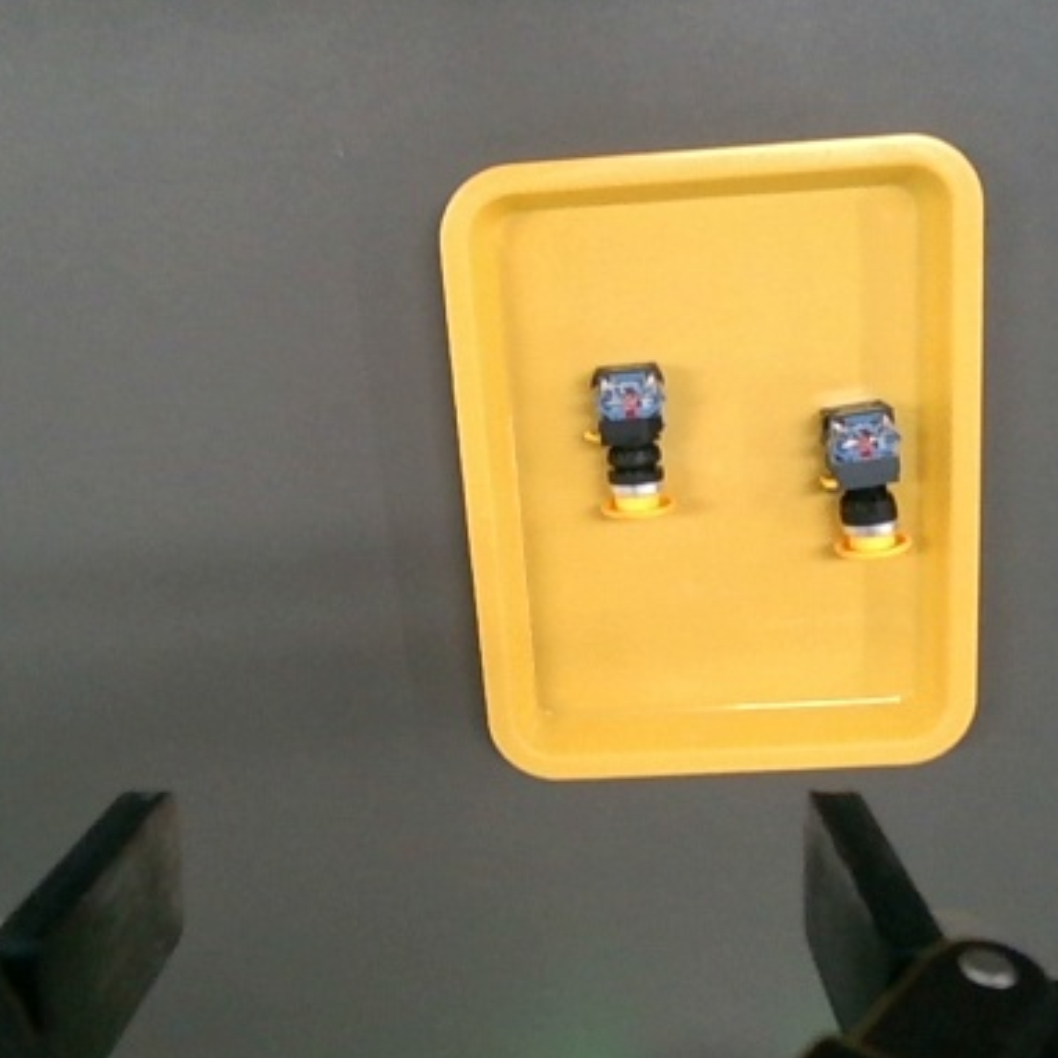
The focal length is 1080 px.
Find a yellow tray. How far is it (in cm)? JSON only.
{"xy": [796, 281], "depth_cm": 55.8}
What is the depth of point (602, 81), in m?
0.542
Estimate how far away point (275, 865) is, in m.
0.661
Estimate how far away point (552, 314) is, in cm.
56.9
